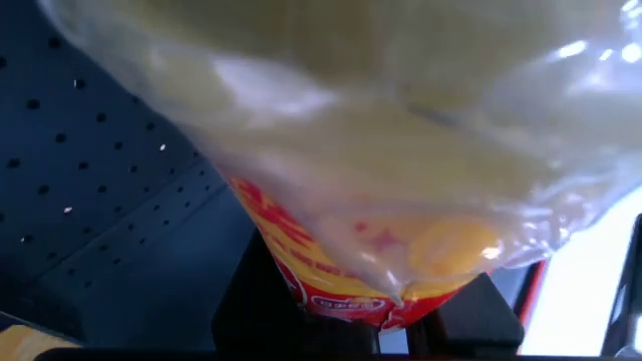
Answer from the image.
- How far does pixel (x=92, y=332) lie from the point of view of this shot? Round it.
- approximately 27 centimetres
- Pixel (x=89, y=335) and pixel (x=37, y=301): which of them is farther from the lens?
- pixel (x=89, y=335)
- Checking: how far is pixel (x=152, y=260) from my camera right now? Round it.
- approximately 30 centimetres
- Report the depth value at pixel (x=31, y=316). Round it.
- approximately 22 centimetres
